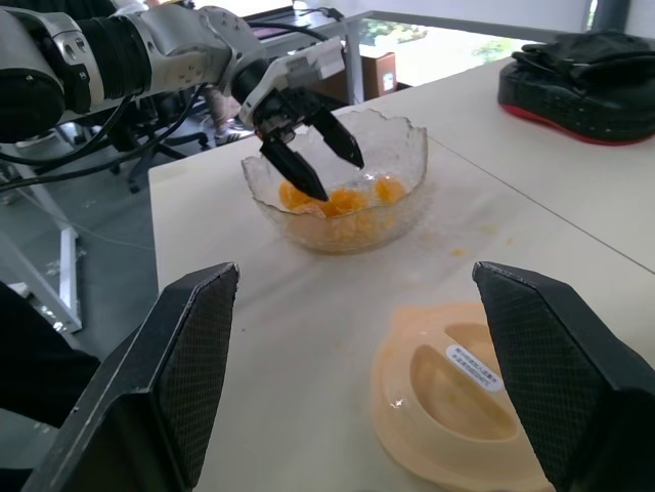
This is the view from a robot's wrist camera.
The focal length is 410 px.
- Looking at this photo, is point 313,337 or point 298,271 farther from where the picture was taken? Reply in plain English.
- point 298,271
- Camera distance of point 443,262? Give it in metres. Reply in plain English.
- 0.367 m.
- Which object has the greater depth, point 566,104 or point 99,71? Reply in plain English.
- Point 566,104 is the farther one.
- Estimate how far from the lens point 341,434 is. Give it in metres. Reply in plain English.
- 0.251 m.
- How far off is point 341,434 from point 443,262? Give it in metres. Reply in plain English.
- Roughly 0.182 m.
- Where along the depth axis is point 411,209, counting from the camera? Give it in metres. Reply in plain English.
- Its depth is about 0.380 m.
